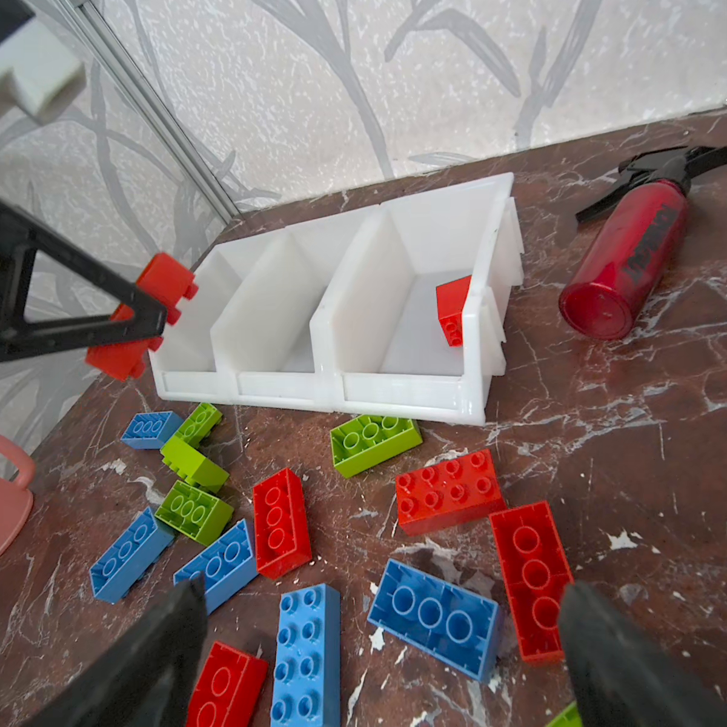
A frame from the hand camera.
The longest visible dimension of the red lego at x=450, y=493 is 6.2 centimetres.
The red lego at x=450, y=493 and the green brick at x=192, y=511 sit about 21.7 centimetres from each other.
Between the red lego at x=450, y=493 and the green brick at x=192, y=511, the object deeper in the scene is the green brick.
